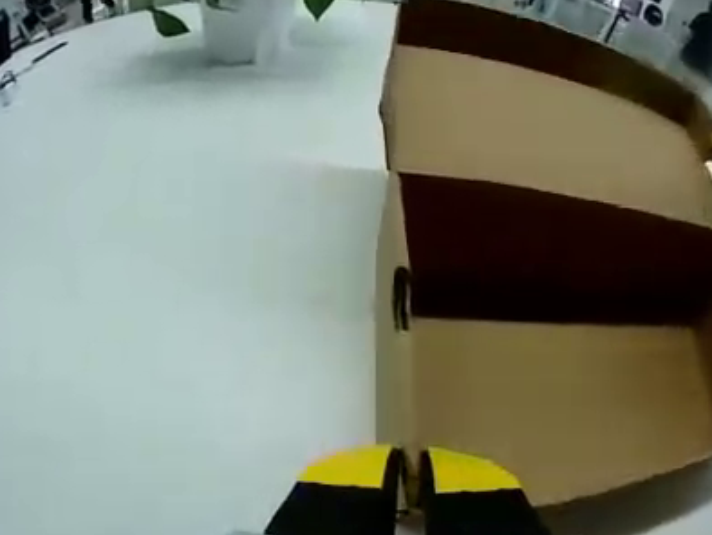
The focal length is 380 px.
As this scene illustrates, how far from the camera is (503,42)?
9.50 inches

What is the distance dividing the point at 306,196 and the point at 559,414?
0.247 metres

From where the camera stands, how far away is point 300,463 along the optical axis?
180 mm

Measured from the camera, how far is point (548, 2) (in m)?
1.827

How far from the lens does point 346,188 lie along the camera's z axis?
0.318m

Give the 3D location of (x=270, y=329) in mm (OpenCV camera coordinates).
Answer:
(-54, 38, 229)

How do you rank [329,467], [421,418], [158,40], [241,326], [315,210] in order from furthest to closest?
[158,40] > [315,210] > [241,326] > [421,418] > [329,467]

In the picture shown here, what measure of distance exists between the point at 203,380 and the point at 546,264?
217mm

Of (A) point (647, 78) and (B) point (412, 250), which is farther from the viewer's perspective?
(A) point (647, 78)

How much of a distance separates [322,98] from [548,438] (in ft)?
1.365

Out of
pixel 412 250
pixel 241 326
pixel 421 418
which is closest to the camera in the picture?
pixel 421 418

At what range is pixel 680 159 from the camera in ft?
0.745

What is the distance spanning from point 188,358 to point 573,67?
13.96 inches

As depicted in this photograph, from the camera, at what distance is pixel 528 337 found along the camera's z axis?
0.214 meters

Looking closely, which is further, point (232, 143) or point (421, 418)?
point (232, 143)

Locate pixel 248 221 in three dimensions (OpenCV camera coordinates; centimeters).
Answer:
(-8.4, -3.5, 28.6)

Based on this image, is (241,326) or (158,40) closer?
(241,326)

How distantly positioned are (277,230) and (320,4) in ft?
1.015

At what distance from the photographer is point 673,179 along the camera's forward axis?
21.6 cm

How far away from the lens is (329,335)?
0.230m

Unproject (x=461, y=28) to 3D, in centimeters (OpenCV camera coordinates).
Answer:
(7.3, -18.2, 23.9)

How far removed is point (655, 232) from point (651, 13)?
3431 mm

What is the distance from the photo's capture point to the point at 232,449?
0.181 m
